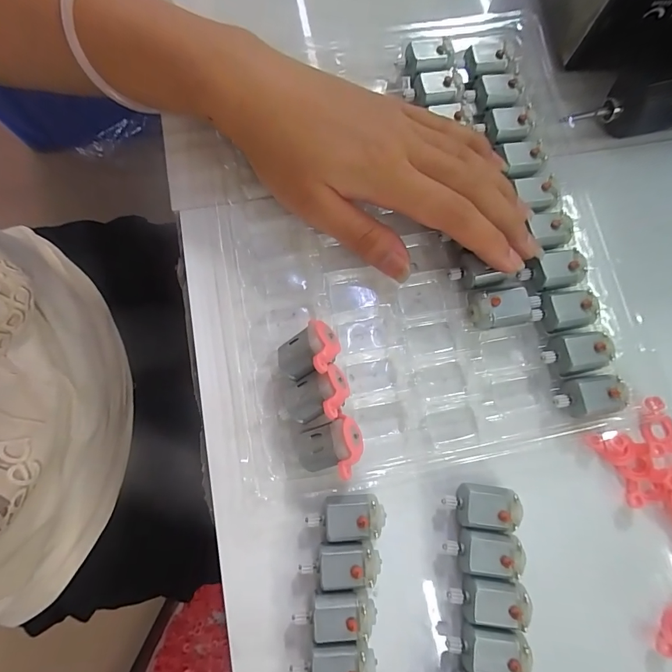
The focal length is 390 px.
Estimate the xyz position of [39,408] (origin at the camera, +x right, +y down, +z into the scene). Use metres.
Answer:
(-0.199, 0.048, 0.258)

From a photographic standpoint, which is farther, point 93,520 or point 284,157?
point 93,520

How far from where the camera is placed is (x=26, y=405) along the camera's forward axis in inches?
9.84

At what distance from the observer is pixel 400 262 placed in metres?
0.194

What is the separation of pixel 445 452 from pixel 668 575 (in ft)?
0.392

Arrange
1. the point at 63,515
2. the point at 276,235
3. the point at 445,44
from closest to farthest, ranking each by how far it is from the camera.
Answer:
the point at 276,235
the point at 445,44
the point at 63,515

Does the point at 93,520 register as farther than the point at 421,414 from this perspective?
Yes

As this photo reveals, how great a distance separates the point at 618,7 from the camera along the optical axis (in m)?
0.217

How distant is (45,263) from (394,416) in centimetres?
33.0

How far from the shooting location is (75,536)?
294mm

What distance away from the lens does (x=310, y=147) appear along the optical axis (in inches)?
7.08

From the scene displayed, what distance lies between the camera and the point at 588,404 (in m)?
0.192

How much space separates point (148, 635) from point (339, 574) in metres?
0.995

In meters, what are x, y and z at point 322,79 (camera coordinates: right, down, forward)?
(-0.006, -0.125, 0.197)

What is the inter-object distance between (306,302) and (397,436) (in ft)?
0.274

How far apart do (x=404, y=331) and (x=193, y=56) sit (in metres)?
0.164

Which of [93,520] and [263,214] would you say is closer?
[263,214]

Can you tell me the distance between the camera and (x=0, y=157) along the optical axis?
1.053m

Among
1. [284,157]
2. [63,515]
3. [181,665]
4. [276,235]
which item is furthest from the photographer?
[181,665]

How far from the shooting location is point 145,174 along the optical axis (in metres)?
1.125

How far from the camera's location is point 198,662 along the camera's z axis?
82.8 cm

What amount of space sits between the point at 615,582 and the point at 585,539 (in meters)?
0.023

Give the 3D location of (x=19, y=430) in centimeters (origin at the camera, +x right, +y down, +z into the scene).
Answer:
(-19.7, 5.9, 23.8)
